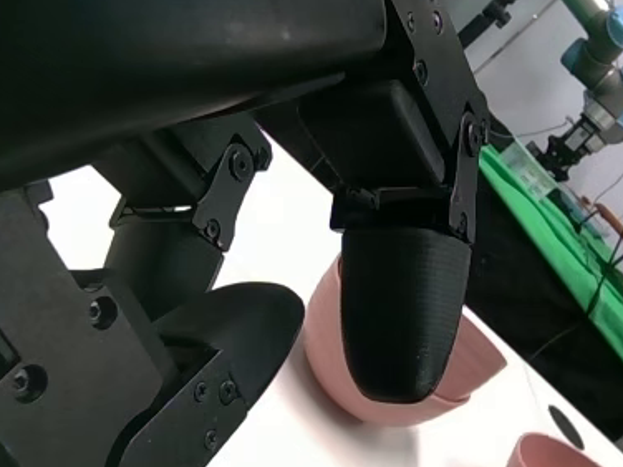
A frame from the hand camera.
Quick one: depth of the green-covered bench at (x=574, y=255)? 110.5 cm
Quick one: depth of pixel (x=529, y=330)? 106.7 cm
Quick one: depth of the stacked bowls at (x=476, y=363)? 34.9 cm
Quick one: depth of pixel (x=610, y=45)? 127.4 cm
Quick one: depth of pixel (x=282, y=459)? 31.9 cm
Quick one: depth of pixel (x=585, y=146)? 142.8 cm
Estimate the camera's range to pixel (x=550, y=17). 200.7 cm
